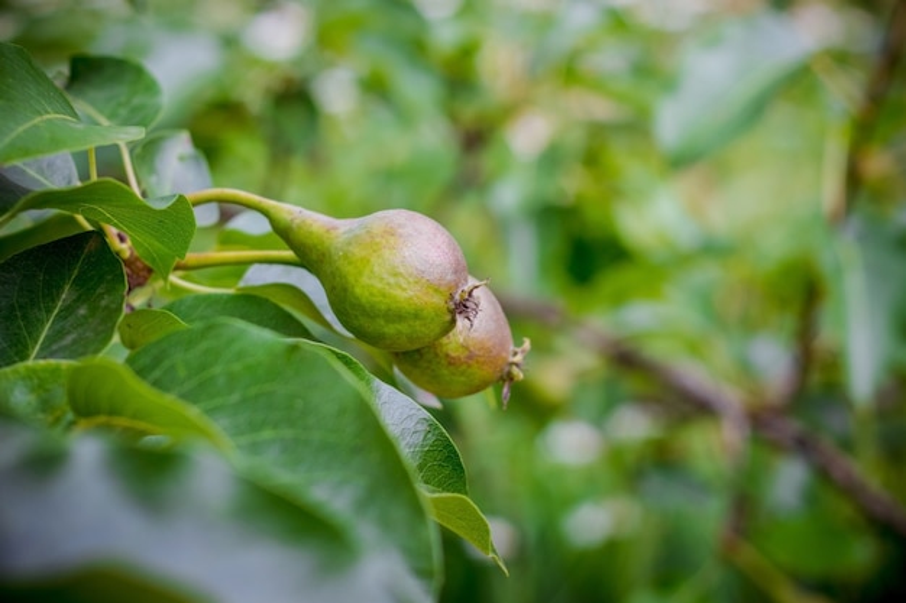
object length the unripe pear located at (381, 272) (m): 0.051
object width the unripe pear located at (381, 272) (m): 0.031
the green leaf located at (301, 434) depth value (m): 0.233
